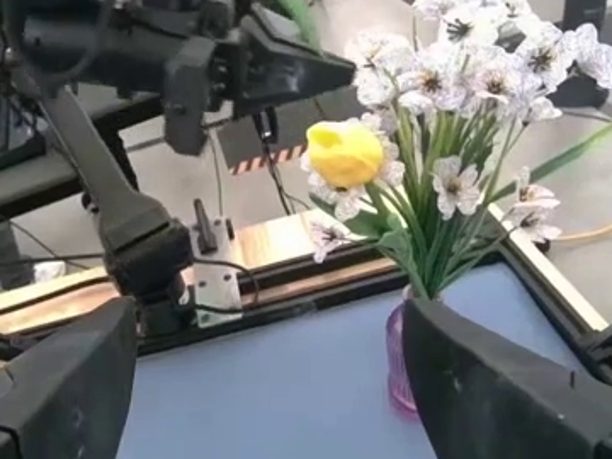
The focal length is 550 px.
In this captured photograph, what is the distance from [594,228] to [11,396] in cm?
203.4

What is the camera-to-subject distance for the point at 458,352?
0.293 ft

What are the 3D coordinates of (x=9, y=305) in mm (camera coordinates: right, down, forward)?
(-387, 99, 669)

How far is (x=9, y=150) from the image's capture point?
0.862 m

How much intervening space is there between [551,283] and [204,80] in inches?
17.03

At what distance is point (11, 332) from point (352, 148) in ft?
1.768

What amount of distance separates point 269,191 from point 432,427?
2058 millimetres

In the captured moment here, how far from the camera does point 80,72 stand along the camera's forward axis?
320mm

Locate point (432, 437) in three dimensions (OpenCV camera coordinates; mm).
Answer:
(21, 36, 98)

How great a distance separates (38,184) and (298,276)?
0.472 meters

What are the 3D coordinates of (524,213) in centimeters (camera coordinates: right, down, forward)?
(12.2, -0.9, 33.3)

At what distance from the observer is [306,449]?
48.8cm

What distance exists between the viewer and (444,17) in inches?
11.47

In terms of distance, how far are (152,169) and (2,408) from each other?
245.2cm

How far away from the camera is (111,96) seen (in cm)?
82.9

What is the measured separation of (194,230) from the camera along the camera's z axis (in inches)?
28.16

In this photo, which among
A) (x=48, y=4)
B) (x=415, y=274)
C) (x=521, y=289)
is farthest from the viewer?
(x=521, y=289)

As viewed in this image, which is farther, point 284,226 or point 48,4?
point 284,226

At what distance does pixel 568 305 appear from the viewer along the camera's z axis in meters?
0.546

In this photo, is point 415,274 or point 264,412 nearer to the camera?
point 415,274

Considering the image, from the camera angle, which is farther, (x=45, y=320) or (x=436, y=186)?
(x=45, y=320)

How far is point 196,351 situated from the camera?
1.942 feet

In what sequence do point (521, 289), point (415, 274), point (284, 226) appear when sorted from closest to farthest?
1. point (415, 274)
2. point (521, 289)
3. point (284, 226)
